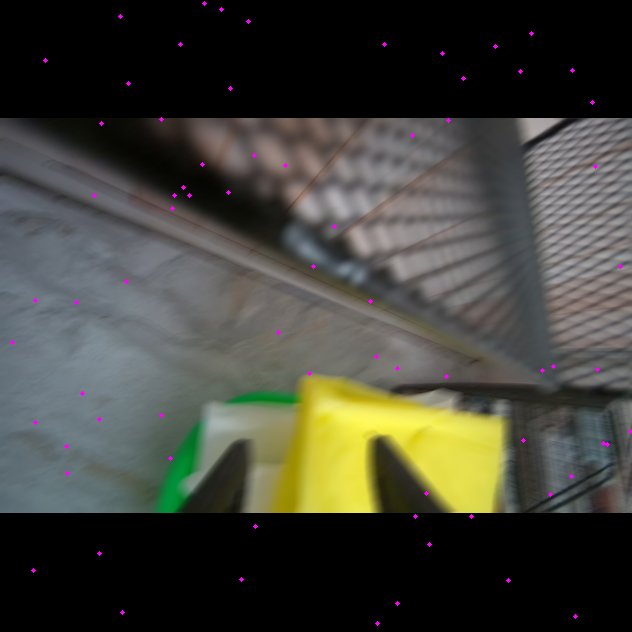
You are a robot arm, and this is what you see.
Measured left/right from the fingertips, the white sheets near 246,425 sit 0.044 m left.
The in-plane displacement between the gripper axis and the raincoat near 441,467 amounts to 0.118 m right and 0.115 m down.
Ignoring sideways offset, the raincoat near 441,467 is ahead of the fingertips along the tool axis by 0.059 m.
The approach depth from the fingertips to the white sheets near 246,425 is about 0.040 m.
